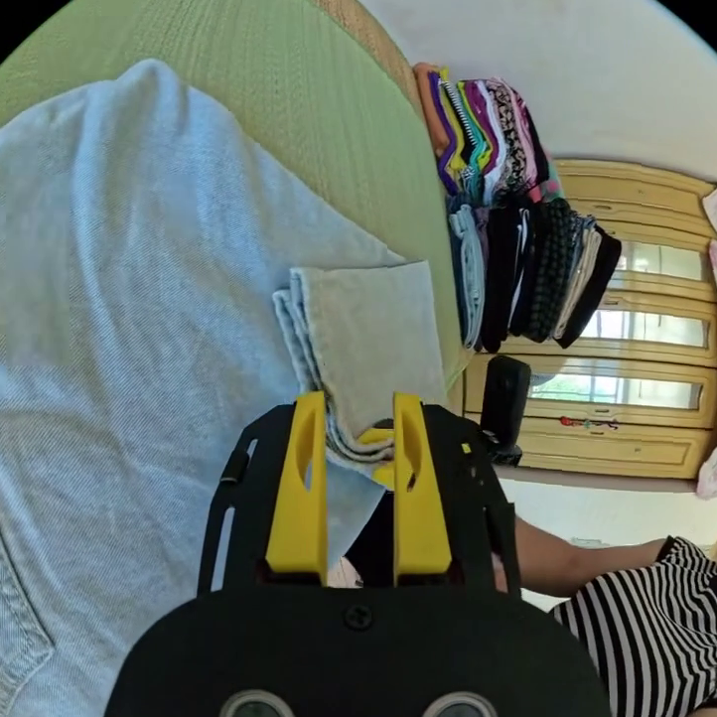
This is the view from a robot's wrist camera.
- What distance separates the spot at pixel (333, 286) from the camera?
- 25.6 cm
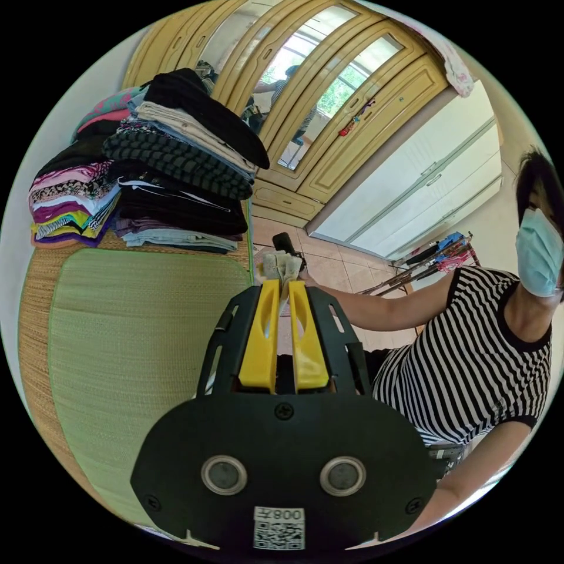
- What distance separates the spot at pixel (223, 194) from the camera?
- 39.0 cm
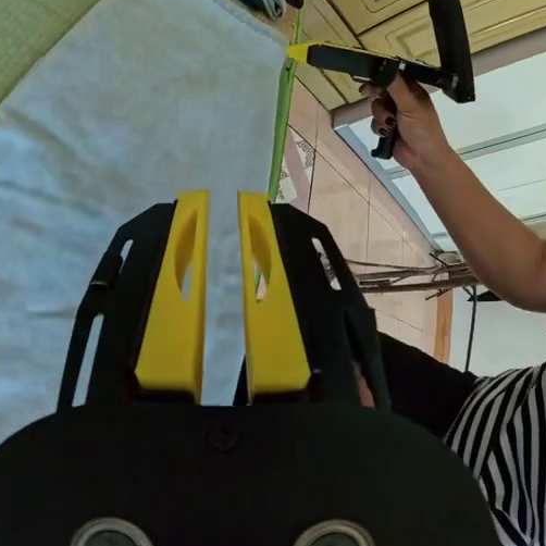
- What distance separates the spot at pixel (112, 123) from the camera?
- 19.1 cm
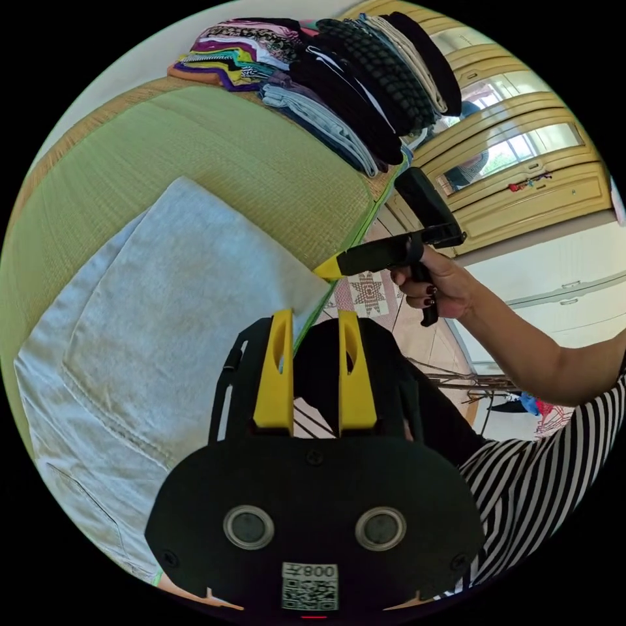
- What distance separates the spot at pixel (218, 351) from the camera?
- 17.6 cm
